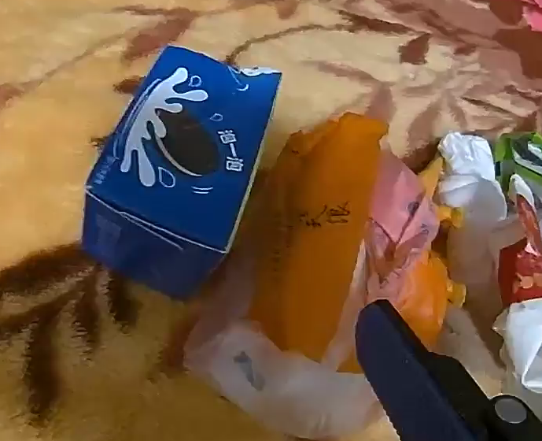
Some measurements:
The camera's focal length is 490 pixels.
> Who's farther from the camera here, point column 46, row 103 or point column 213, row 336?
point column 46, row 103
> Find the distance between point column 339, row 94 and the camera.
about 27.2 cm
> What's the depth to point column 349, row 314?
about 13.3 cm
> depth from camera for point column 28, row 69
about 22.6 cm
> Looking at this photo, what's the depth of point column 259, row 117?
about 17.3 cm
